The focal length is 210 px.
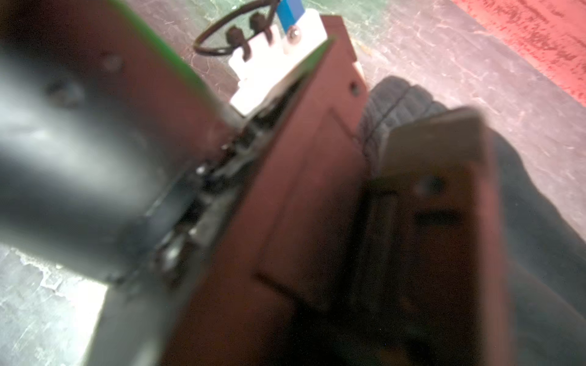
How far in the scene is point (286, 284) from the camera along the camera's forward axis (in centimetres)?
2.9

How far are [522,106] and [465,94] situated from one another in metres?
0.089

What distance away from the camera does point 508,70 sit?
30.6 centimetres

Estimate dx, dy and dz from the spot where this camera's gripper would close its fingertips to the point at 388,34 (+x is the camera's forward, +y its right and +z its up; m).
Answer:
(0.193, 0.139, 0.239)

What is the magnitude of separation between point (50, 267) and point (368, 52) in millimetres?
350

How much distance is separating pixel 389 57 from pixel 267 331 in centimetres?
32.3

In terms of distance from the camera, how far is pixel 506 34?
0.351m

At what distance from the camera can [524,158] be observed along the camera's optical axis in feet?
0.784

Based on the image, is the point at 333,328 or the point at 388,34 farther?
the point at 388,34

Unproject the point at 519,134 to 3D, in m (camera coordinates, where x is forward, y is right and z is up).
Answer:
(0.254, 0.286, 0.049)

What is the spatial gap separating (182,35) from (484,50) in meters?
0.429

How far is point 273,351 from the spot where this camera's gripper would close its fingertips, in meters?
0.078

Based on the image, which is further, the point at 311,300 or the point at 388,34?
the point at 388,34

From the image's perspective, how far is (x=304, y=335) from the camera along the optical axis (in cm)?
2.5

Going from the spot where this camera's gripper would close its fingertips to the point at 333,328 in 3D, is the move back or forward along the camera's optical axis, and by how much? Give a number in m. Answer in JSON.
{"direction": "back", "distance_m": 0.064}

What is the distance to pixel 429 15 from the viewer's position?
32.8 cm

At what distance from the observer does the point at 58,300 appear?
4.79 inches

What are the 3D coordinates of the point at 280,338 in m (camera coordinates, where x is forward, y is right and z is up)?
(0.023, -0.001, -0.017)

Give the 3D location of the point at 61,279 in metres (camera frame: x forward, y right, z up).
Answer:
(0.126, -0.140, -0.058)

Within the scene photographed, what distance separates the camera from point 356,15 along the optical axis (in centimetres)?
29.1

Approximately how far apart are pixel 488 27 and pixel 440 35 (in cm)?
12.0

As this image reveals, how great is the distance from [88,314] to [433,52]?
0.438 meters

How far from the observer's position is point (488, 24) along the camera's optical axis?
352 mm
